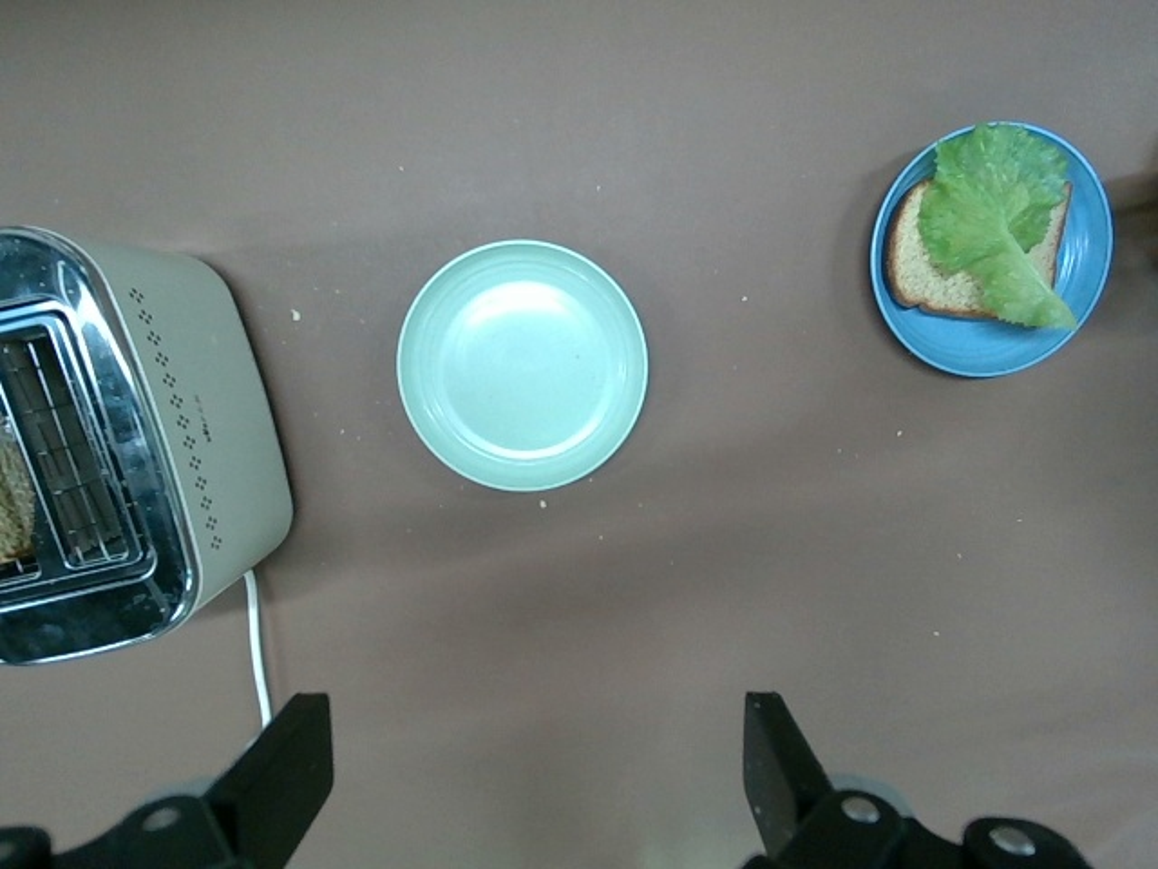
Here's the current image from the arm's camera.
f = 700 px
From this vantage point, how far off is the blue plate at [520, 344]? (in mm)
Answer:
Estimated at 571 millimeters.
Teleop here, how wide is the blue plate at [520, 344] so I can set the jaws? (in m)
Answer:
0.198 meters, roughly.
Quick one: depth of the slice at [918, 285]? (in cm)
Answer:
Roughly 55.8 centimeters from the viewpoint.
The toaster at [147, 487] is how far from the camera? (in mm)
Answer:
Somewhere near 402 millimeters.
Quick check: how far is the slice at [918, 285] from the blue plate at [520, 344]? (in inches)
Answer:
~12.7 inches
